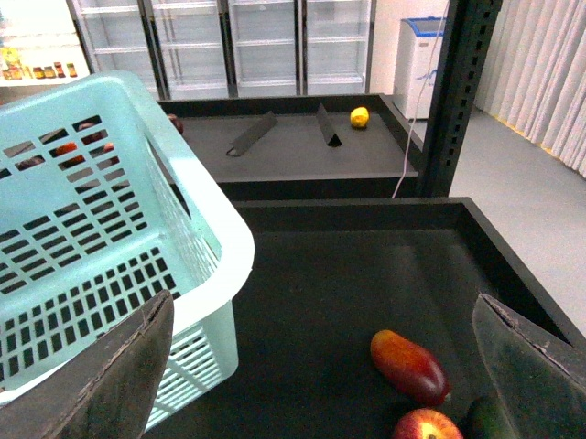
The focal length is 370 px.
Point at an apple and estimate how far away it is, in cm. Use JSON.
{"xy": [424, 422], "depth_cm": 41.2}
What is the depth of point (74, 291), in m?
0.411
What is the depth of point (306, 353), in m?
0.545
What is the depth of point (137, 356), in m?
0.079
